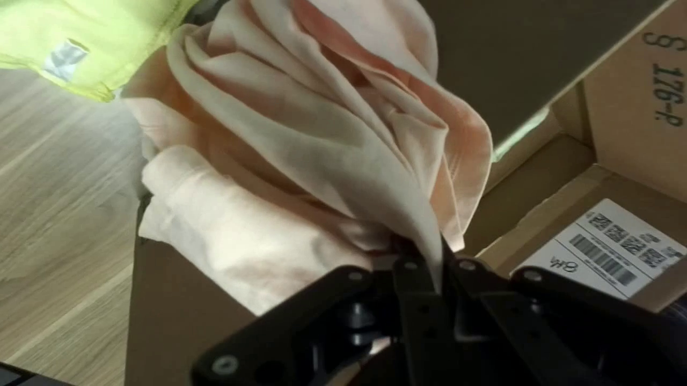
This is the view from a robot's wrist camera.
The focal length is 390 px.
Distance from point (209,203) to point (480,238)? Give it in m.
My estimate is 0.472 m.
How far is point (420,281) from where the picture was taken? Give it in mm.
Point (420,281) sits about 118 mm away.
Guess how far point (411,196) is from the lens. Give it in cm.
Somewhere near 14.6 cm.
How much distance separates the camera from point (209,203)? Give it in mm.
Point (209,203) sits about 156 mm away.
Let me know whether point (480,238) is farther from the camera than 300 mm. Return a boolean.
true
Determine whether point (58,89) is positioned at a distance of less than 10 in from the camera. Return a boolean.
false
